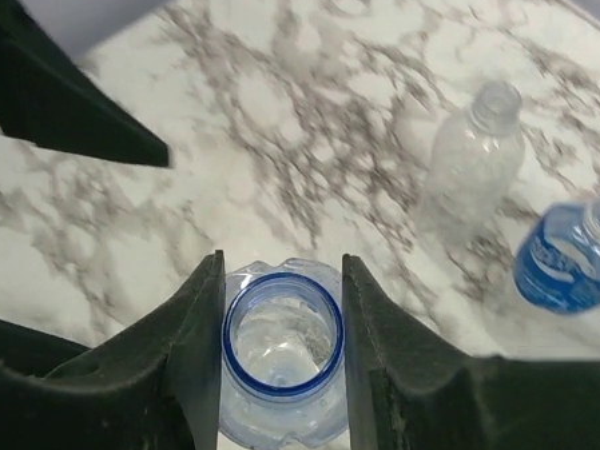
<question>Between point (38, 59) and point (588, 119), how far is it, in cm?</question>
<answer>about 53.4 centimetres</answer>
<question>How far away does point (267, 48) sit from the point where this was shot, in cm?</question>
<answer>about 60.5 centimetres</answer>
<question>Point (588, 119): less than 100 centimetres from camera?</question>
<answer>yes</answer>
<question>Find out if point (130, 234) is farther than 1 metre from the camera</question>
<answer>no</answer>
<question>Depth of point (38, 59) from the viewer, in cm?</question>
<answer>about 19.3 centimetres</answer>
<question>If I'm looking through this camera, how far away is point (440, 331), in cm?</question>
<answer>about 46.9 centimetres</answer>
